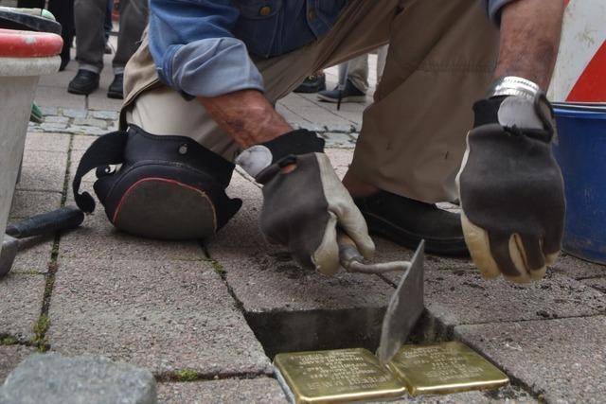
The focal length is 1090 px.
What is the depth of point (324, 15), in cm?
153.3
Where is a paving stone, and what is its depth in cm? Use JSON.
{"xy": [152, 316], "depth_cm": 122.7}
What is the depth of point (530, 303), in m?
1.36
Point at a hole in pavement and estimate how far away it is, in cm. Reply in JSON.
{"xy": [329, 330], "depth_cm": 130.2}
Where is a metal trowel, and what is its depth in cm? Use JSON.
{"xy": [399, 300], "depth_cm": 111.6}
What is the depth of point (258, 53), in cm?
153.2
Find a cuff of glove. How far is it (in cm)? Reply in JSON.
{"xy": [278, 151], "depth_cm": 129.5}
